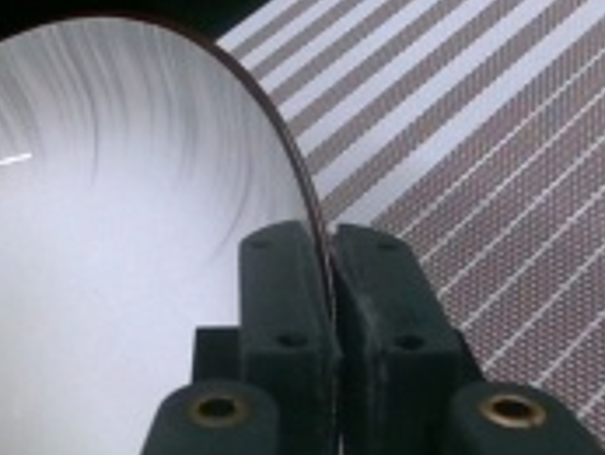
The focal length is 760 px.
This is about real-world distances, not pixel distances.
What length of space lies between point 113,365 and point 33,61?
0.244ft

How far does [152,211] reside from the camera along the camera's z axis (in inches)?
6.47

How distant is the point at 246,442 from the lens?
0.06m

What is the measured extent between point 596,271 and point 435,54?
0.408 ft

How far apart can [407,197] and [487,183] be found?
25 millimetres

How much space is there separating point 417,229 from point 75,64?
0.12 m

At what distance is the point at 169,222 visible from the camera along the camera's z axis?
0.533 ft

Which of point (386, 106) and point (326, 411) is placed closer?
point (326, 411)

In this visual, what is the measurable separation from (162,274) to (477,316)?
9.2cm

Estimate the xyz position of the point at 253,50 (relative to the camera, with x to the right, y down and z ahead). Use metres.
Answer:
(-0.023, -0.080, 0.346)

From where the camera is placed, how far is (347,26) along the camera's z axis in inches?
13.17

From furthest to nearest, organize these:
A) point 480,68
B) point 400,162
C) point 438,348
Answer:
point 480,68
point 400,162
point 438,348

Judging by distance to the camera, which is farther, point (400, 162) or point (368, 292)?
point (400, 162)

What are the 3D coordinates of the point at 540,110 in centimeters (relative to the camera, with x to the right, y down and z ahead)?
(7.9, -3.9, 26.0)

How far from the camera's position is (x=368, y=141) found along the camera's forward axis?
0.904 ft

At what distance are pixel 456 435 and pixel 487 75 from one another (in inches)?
9.05

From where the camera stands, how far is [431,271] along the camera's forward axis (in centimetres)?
22.5

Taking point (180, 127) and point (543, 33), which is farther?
point (543, 33)

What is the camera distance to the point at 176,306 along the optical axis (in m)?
0.16

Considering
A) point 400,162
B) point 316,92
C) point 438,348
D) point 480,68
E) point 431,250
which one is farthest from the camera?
point 316,92

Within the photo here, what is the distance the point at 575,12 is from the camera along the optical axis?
292 millimetres

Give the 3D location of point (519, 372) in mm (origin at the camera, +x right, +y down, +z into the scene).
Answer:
(54, 36, 194)

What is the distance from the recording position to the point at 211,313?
0.503ft
